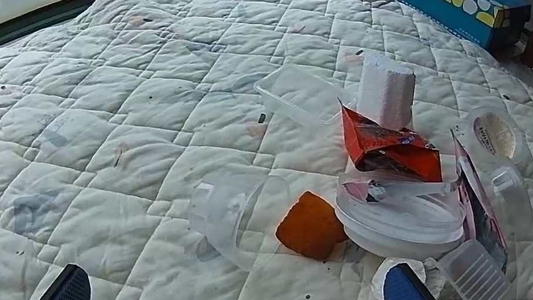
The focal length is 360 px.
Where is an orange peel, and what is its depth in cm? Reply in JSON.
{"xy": [308, 225], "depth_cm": 24.4}
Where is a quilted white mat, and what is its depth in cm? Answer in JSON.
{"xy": [129, 131], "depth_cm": 34.0}
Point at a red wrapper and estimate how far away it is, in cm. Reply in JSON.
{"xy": [388, 145], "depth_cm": 26.6}
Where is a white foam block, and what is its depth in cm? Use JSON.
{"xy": [388, 89], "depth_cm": 29.1}
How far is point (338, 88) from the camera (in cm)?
37.8
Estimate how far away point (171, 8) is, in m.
0.52
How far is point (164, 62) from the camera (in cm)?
41.5
